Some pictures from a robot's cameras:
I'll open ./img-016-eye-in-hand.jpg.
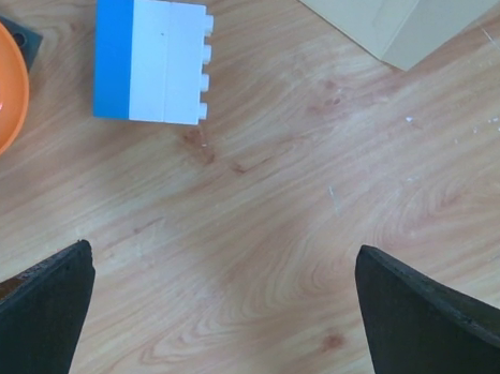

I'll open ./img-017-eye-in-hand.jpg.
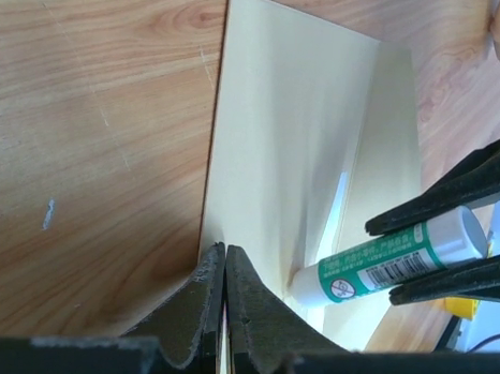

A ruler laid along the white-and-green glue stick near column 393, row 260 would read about 7.7 centimetres.
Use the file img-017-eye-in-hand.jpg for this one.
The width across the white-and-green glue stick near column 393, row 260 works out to 1.8 centimetres.
